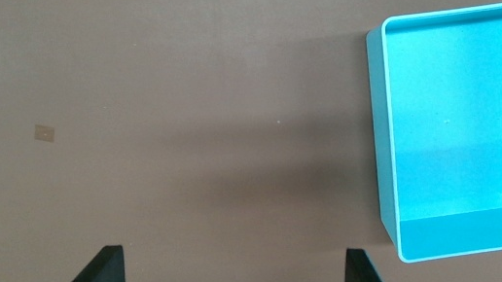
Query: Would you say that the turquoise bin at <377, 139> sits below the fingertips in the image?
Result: No.
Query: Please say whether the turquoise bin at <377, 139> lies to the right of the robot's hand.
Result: Yes
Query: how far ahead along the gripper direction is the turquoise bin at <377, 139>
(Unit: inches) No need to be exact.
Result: 15in more.
